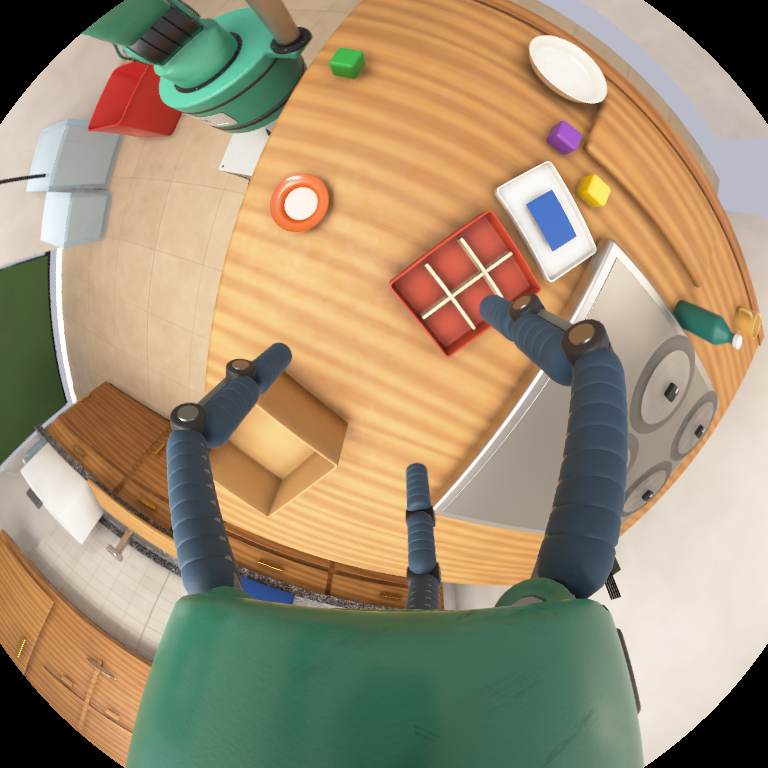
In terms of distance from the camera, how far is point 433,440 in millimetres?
638

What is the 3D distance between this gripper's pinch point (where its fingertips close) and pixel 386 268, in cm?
36.3

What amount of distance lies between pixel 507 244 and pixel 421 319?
21.2 centimetres

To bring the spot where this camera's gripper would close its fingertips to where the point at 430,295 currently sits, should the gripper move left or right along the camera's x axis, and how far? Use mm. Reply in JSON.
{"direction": "right", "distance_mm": 77}

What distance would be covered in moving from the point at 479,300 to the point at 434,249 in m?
0.135

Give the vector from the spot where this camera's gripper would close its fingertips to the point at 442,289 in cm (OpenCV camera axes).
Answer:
(9.8, -17.0, 30.7)

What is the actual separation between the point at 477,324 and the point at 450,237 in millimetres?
175

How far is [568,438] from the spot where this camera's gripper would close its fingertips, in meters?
0.120

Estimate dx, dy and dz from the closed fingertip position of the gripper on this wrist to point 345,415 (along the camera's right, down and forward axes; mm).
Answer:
(-93, 69, 449)

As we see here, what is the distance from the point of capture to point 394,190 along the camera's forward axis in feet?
1.309

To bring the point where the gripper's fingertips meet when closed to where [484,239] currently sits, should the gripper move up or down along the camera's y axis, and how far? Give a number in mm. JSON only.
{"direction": "up", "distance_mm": 256}

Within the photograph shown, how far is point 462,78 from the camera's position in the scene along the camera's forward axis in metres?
0.273

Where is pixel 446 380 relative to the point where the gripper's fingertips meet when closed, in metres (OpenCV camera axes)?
(0.121, -0.008, 0.397)

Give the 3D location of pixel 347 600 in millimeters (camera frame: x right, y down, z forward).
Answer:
(-217, 1285, 1302)

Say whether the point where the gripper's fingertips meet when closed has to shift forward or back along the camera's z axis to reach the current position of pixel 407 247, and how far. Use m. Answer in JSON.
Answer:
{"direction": "forward", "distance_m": 0.280}

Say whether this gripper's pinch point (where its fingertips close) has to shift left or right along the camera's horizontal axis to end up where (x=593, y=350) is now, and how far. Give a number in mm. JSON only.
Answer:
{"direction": "right", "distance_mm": 48}

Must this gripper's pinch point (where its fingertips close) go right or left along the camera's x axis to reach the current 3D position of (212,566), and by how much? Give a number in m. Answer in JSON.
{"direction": "left", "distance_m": 0.047}

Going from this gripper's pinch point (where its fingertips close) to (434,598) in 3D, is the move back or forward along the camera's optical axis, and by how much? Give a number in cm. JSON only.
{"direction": "back", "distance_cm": 6.4}

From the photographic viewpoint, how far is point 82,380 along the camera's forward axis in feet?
5.678

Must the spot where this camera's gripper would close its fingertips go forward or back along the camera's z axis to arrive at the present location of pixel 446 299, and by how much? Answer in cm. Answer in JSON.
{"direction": "forward", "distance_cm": 28.9}
